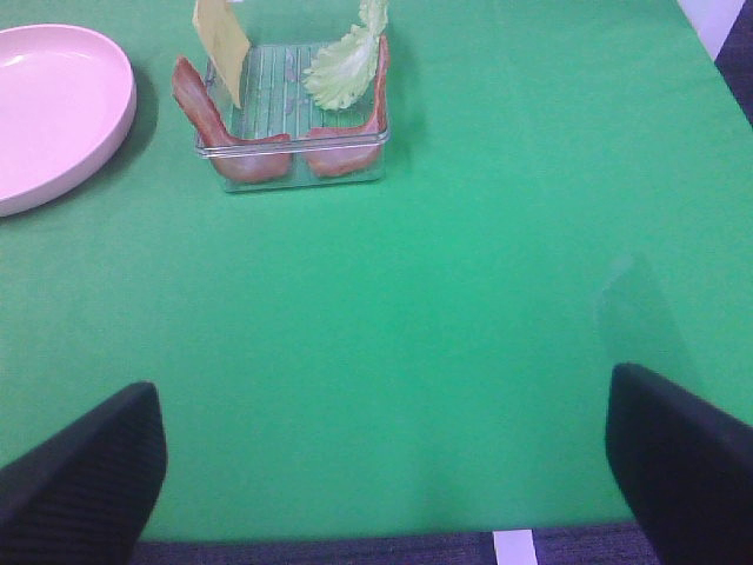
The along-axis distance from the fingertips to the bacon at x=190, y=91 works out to 31 centimeters.
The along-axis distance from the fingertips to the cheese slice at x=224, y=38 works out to 41 centimeters.
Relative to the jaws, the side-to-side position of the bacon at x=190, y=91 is 12 centimeters to the left.
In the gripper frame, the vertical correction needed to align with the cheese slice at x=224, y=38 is 7 centimeters up.
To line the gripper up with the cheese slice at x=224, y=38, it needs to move 11 centimeters to the left.
